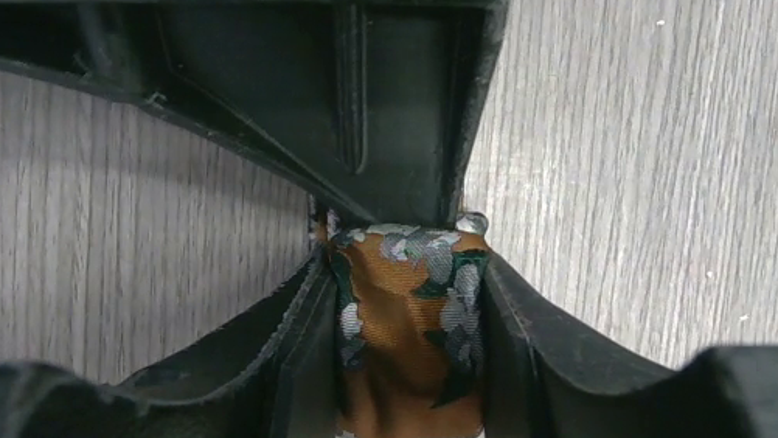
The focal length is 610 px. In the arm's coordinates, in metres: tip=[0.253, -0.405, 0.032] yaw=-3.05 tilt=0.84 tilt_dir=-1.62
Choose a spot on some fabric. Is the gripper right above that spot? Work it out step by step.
Fabric: at (409, 333)
Going straight down, the gripper lands at: (408, 262)
Offset right in the picture ≈ -0.003 m
Offset up in the picture ≈ -0.011 m
Picture right, in the arm's axes = (cos(yaw), sin(yaw)) = (cos(-3.05), sin(-3.05)) = (-0.996, -0.091)
Picture up, in the arm's axes = (-sin(yaw), cos(yaw)) = (0.091, -0.996)
Move = offset right × picture right + offset up × picture up = -0.003 × (-0.996, -0.091) + (-0.011) × (0.091, -0.996) = (0.002, 0.011) m
New position = tip + move = (0.253, -0.405) + (0.002, 0.011) = (0.255, -0.394) m
Distance to move = √(0.002² + 0.011²) = 0.011 m
Lined up (within 0.02 m)? 0.011 < 0.02, so yes
